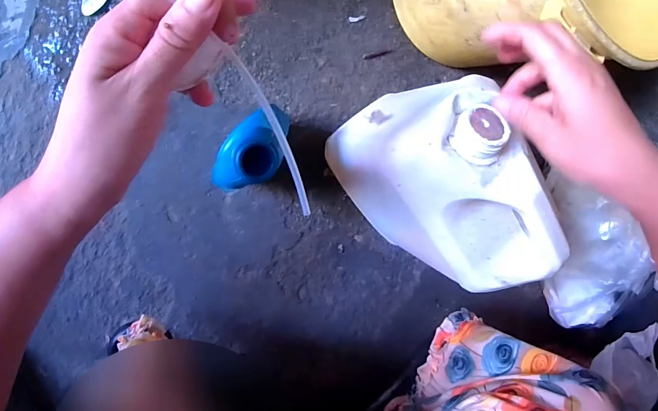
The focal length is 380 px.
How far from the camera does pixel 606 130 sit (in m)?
0.158

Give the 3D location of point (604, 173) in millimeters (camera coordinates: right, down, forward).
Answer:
(143, -18, 162)

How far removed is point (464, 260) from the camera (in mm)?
299

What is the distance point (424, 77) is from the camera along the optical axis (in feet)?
1.627

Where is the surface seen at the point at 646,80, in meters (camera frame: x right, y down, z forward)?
(0.544, -0.231, 0.469)

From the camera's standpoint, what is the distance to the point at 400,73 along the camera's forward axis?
1.592 feet

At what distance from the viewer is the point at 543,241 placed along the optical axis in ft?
0.834

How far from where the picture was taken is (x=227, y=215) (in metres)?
0.459

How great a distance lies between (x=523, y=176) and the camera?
0.808 feet

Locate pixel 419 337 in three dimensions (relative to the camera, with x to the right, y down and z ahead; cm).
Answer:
(13.5, 20.4, 54.9)

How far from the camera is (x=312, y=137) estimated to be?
0.491m

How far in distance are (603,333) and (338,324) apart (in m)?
0.538

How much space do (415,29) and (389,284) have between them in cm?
35.3

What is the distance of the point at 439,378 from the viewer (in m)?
0.441

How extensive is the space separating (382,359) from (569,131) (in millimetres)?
464
